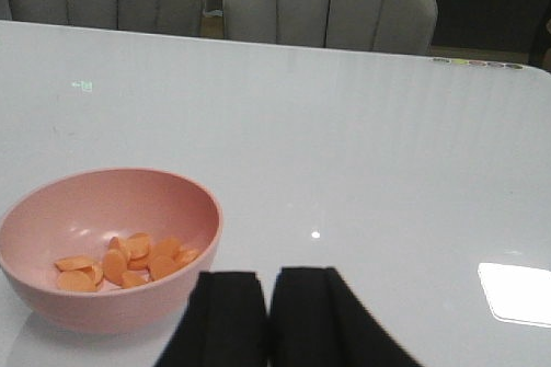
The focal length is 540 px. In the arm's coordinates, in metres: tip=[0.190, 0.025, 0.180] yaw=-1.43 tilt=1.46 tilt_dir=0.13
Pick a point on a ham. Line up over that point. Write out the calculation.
Ham: at (128, 261)
Going straight down, the gripper lands at: (269, 310)
Error right in the picture ≈ -0.090 m
Error up in the picture ≈ 0.209 m
Picture right, in the arm's axes = (cos(yaw), sin(yaw)) = (cos(-1.43), sin(-1.43)) = (0.140, -0.990)
Picture up, in the arm's axes = (-sin(yaw), cos(yaw)) = (0.990, 0.140)
Move = error right × picture right + error up × picture up = -0.090 × (0.140, -0.990) + 0.209 × (0.990, 0.140) = (0.194, 0.118) m
Target = tip + move = (0.190, 0.025) + (0.194, 0.118) = (0.384, 0.143) m
Distance to move = √(0.194² + 0.118²) = 0.227 m
Already lined up (within 0.02 m)? 0.227 ≥ 0.02, so no
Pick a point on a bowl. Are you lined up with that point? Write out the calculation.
Bowl: at (106, 253)
Going straight down, the gripper lands at: (269, 310)
Error right in the picture ≈ -0.104 m
Error up in the picture ≈ 0.212 m
Picture right, in the arm's axes = (cos(yaw), sin(yaw)) = (cos(-1.43), sin(-1.43)) = (0.140, -0.990)
Picture up, in the arm's axes = (-sin(yaw), cos(yaw)) = (0.990, 0.140)
Move = error right × picture right + error up × picture up = -0.104 × (0.140, -0.990) + 0.212 × (0.990, 0.140) = (0.195, 0.133) m
Target = tip + move = (0.190, 0.025) + (0.195, 0.133) = (0.385, 0.158) m
Distance to move = √(0.195² + 0.133²) = 0.236 m
Lined up (within 0.02 m)? 0.236 ≥ 0.02, so no
